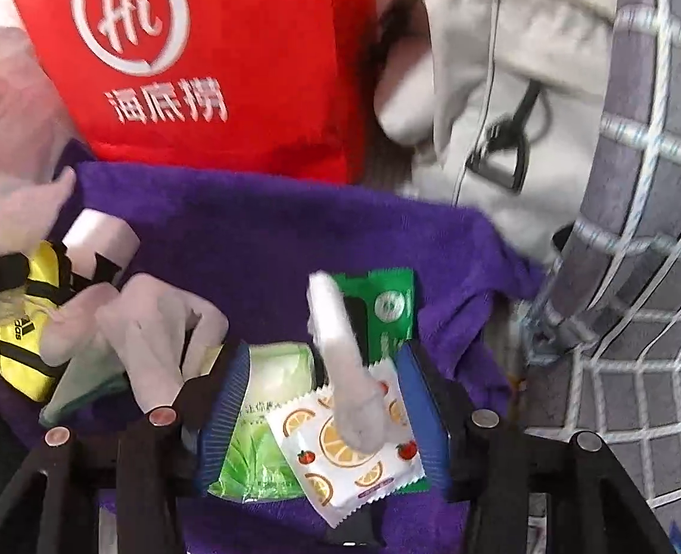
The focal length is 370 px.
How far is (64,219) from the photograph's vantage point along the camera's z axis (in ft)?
0.785

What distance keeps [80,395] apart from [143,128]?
17.6 centimetres

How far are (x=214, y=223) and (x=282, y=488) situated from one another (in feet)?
0.567

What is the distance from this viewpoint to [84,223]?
0.694 feet

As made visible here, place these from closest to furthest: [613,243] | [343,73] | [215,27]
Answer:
[613,243], [215,27], [343,73]

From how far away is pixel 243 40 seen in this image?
148 millimetres

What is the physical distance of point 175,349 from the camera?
16.5 centimetres

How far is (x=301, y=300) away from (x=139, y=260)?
0.123 meters

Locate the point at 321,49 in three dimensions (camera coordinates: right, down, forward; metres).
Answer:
(-0.008, -0.107, 0.150)

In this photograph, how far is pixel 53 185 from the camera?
174mm

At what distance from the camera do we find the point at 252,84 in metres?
0.170

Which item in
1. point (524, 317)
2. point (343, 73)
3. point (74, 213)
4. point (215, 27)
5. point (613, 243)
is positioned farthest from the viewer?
point (74, 213)

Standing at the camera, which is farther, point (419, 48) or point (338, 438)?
point (419, 48)

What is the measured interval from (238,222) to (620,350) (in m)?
0.250

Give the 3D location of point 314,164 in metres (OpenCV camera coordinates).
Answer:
(-0.016, -0.067, 0.214)

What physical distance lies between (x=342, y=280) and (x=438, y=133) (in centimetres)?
10.2

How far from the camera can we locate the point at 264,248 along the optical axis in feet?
0.758

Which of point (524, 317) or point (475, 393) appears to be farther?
point (524, 317)

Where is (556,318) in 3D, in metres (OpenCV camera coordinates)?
(0.101, 0.020, 0.149)

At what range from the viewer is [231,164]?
0.223 metres

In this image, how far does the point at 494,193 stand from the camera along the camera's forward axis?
7.28 inches

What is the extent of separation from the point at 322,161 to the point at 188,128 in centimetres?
8.8

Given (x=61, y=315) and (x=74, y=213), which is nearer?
(x=61, y=315)
